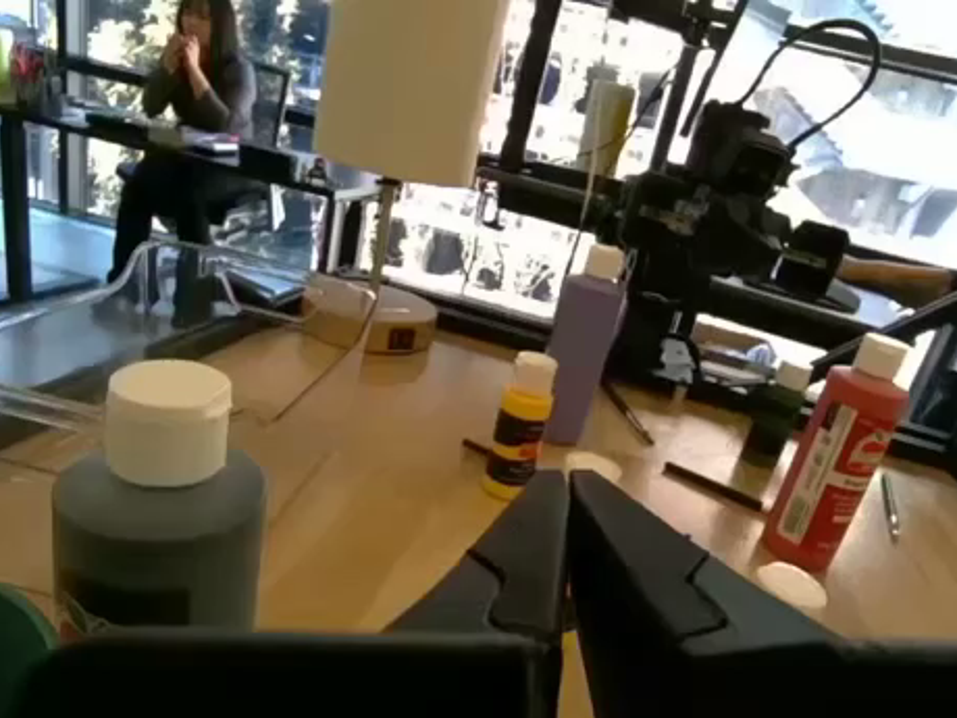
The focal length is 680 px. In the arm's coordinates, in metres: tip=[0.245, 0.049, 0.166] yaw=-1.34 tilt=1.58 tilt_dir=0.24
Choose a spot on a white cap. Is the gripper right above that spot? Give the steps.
White cap: at (167, 402)
Spot straight below the gripper: below the picture
Gap right in the picture: about -0.091 m
Gap up in the picture: about 0.063 m
Picture right, in the arm's axes = (cos(yaw), sin(yaw)) = (cos(-1.34), sin(-1.34)) = (0.229, -0.973)
Picture up, in the arm's axes = (-sin(yaw), cos(yaw)) = (0.973, 0.229)
Move = gap right * picture right + gap up * picture up = -0.091 * (0.229, -0.973) + 0.063 * (0.973, 0.229) = (0.040, 0.103) m
New position = tip + move = (0.245, 0.049) + (0.040, 0.103) = (0.285, 0.152) m
Length of the move = sqrt(0.040^2 + 0.103^2) = 0.110 m
Lined up (within 0.02 m)? 0.110 >= 0.02, so no
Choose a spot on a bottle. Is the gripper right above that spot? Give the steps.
Bottle: at (860, 406)
Spot straight below the gripper: below the picture
Gap right in the picture: about 0.232 m
Gap up in the picture: about 0.296 m
Picture right, in the arm's axes = (cos(yaw), sin(yaw)) = (cos(-1.34), sin(-1.34)) = (0.229, -0.973)
Picture up, in the arm's axes = (-sin(yaw), cos(yaw)) = (0.973, 0.229)
Move = gap right * picture right + gap up * picture up = 0.232 * (0.229, -0.973) + 0.296 * (0.973, 0.229) = (0.341, -0.158) m
New position = tip + move = (0.245, 0.049) + (0.341, -0.158) = (0.586, -0.109) m
Length of the move = sqrt(0.341^2 + (-0.158)^2) = 0.376 m
Lined up (within 0.02 m)? 0.376 >= 0.02, so no
